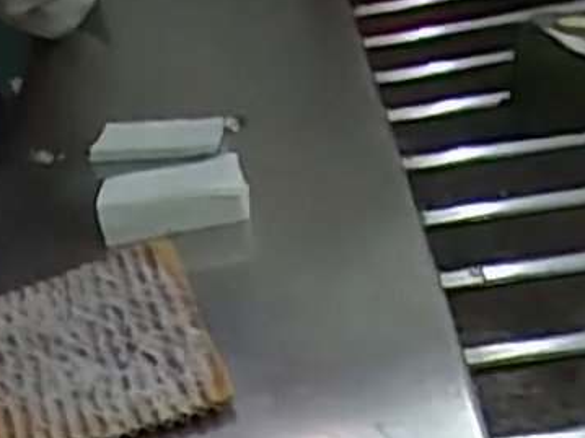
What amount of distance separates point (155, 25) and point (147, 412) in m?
0.59

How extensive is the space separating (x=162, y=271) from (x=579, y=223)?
0.27 m

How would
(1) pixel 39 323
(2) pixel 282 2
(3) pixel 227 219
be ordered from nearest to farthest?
(1) pixel 39 323, (3) pixel 227 219, (2) pixel 282 2

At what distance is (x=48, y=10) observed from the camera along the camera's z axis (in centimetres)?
73.2

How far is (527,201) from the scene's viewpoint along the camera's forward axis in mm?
672

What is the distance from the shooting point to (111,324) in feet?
1.74

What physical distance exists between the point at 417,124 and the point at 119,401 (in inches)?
14.91

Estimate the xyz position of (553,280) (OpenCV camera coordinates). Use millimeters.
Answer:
(139, 33, 625)

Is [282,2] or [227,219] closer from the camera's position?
[227,219]

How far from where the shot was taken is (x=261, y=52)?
3.073 feet

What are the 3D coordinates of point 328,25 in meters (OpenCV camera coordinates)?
(0.027, -0.149, 0.869)

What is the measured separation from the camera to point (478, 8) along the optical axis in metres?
0.87

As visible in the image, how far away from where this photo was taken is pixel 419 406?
0.52 m

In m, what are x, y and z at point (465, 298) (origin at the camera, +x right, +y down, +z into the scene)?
(0.094, 0.044, 0.635)

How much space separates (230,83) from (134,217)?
0.41 m

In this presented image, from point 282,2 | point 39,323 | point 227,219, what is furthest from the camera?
point 282,2

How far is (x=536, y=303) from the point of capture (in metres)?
0.64

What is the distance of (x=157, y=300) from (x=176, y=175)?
0.10 metres

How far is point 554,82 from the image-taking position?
74.1 centimetres

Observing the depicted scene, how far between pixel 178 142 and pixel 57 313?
15.2 cm

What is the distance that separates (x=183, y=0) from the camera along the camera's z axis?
3.181 feet

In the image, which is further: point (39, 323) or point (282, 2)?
point (282, 2)
